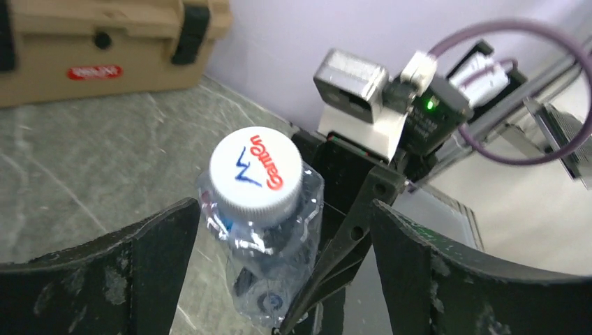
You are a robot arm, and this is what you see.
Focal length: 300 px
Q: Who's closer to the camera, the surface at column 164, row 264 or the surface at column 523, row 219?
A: surface at column 164, row 264
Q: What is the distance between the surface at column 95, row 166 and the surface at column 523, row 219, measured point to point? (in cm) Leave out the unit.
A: 133.1
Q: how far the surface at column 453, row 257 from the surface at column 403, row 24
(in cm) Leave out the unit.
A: 64.9
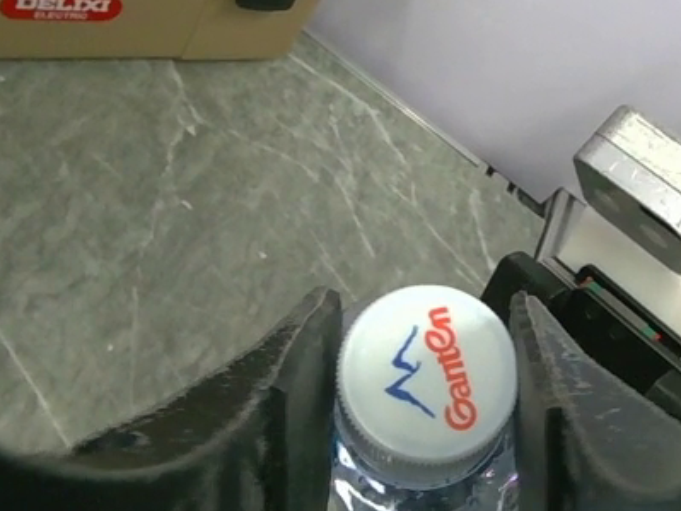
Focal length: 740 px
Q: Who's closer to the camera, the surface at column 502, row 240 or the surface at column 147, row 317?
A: surface at column 147, row 317
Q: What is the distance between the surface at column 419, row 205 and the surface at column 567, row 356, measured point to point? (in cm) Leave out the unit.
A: 58.7
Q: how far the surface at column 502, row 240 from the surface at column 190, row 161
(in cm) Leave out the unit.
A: 30.5
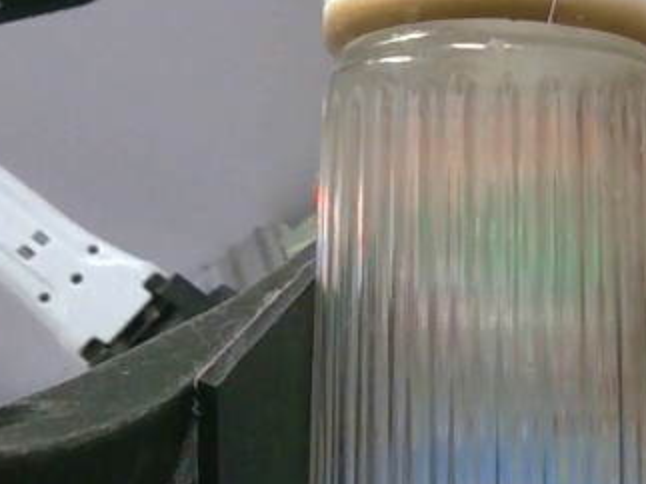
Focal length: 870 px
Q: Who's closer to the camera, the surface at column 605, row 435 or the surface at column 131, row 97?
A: surface at column 605, row 435
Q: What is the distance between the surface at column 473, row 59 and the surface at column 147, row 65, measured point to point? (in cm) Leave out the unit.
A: 68.3
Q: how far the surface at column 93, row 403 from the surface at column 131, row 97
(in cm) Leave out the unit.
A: 70.7
